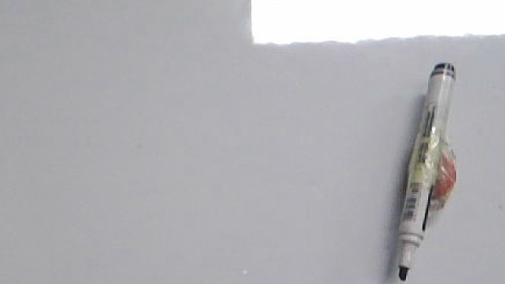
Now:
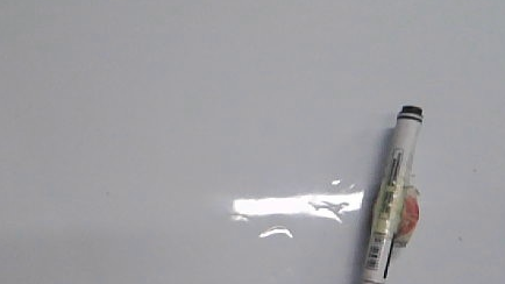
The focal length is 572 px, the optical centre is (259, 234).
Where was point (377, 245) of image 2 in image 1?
[414, 195]
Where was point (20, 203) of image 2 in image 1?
[45, 150]
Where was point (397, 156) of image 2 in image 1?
[431, 109]
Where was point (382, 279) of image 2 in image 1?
[421, 232]
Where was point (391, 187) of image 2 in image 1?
[427, 138]
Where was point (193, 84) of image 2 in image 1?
[226, 48]
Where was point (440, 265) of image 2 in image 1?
[481, 233]
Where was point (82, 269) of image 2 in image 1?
[101, 218]
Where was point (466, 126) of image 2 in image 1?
[498, 97]
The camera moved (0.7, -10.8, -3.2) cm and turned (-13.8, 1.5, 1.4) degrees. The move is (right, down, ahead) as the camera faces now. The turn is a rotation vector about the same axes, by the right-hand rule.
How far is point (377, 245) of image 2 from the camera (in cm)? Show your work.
In image 1: (414, 195)
Lens distortion: small
Without the rotation = (414, 195) rotated by (13.8, -1.5, -1.4) degrees = (402, 48)
Disparity in y = 48 − 245 = -197 px
Pixels from centre = 48 − 234 = -186 px
Depth = (focal length × move down − pixels from centre × move ahead) ÷ disparity = (572 × (-10.8) − (-186) × (-3.2)) ÷ (-197) = (-6177.6 − 595.2) ÷ (-197) = -6772.8 ÷ (-197) = 34.4 cm
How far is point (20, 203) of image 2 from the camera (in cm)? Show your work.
In image 1: (45, 150)
Lens distortion: small
Without the rotation = (45, 150) rotated by (13.8, -1.5, -1.4) degrees = (9, 5)
Disparity in y = 5 − 203 = -198 px
Pixels from centre = 5 − 234 = -229 px
Depth = (focal length × move down − pixels from centre × move ahead) ÷ disparity = (572 × (-10.8) − (-229) × (-3.2)) ÷ (-198) = (-6177.6 − 732.8) ÷ (-198) = -6910.4 ÷ (-198) = 34.9 cm
